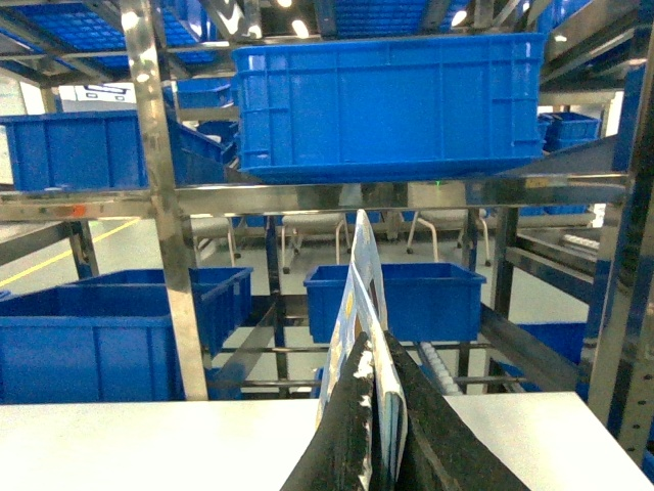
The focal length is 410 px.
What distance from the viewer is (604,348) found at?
0.64 metres

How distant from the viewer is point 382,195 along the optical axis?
553 millimetres

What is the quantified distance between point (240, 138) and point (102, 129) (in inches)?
18.65

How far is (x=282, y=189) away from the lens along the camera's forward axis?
55.5 centimetres

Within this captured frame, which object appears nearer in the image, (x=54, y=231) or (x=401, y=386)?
(x=401, y=386)

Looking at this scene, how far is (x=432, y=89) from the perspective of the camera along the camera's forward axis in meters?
0.54

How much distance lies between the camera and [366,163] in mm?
549

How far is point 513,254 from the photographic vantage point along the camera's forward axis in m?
1.23

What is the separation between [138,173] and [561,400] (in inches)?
35.38

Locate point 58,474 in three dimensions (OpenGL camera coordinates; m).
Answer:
(-0.370, -0.294, -0.546)

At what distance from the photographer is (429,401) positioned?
7.3cm

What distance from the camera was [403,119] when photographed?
1.799ft

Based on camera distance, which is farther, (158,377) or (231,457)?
(158,377)

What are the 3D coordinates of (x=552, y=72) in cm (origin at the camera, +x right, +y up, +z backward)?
(56.4, 47.8, -106.7)

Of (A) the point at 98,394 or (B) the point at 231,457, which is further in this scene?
(A) the point at 98,394

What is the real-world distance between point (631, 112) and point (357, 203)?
14.91 inches

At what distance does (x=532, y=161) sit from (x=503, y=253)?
76.9cm
